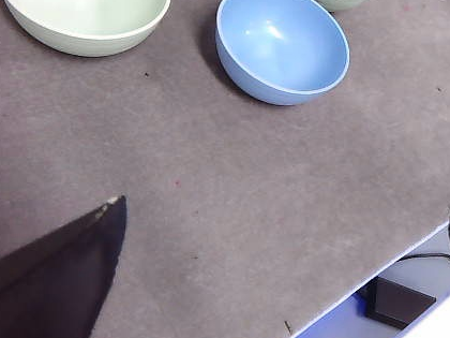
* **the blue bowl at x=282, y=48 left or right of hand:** left
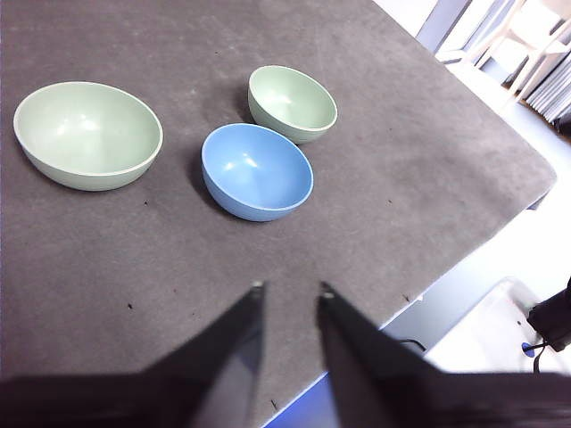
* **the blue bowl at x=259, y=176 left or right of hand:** left
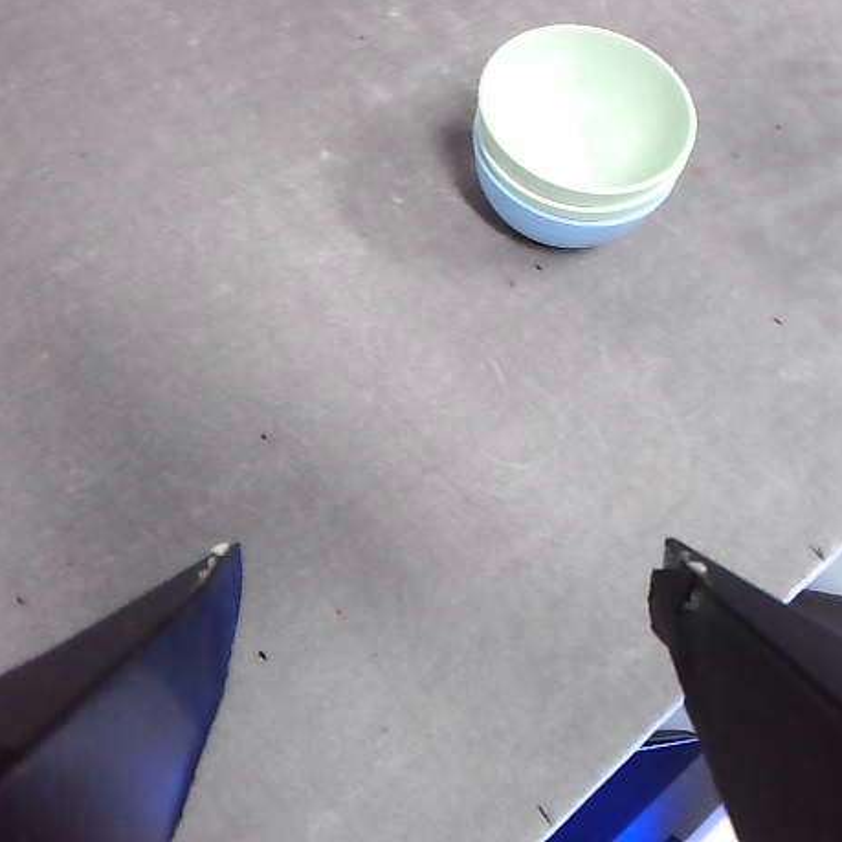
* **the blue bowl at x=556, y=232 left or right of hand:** right
